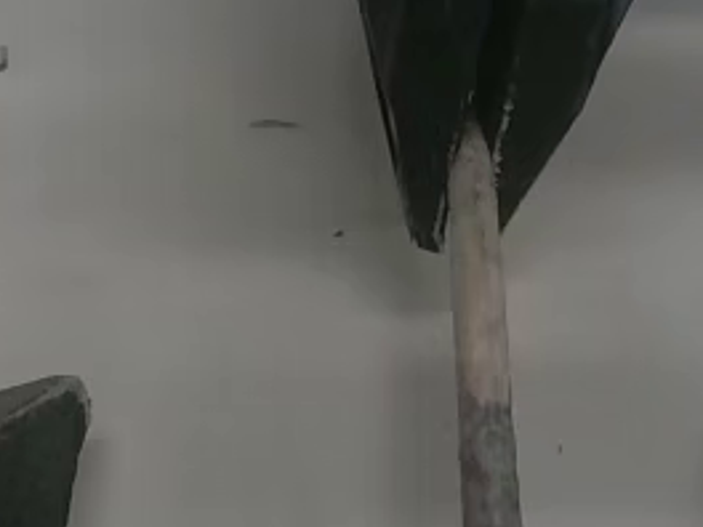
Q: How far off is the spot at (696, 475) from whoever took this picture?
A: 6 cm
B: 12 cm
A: B: 12 cm
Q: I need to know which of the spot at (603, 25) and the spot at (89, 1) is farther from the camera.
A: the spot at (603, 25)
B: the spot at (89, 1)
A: B: the spot at (89, 1)
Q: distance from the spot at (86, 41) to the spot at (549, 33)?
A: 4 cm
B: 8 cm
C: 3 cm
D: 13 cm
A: B: 8 cm
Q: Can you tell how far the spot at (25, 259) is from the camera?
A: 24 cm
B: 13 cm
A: B: 13 cm
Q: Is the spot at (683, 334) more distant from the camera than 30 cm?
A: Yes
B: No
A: B: No
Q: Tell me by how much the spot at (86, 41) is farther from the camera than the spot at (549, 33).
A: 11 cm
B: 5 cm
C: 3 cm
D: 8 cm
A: B: 5 cm
